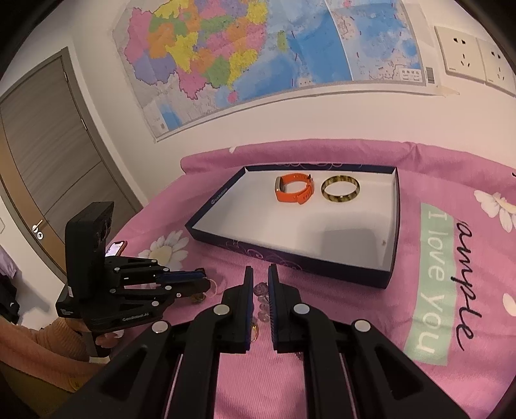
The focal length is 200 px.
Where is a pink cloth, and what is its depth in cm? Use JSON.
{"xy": [262, 383], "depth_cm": 13.2}
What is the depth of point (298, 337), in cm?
6.7
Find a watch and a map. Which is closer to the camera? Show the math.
Watch: at (300, 197), depth ≈ 28.5 cm
Map: at (196, 58), depth ≈ 35.1 cm
Compare the depths: 28.5 < 35.1
Closer: watch
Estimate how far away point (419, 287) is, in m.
0.140
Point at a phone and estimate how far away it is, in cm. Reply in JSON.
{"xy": [117, 248], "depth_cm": 39.8}
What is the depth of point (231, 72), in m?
0.347
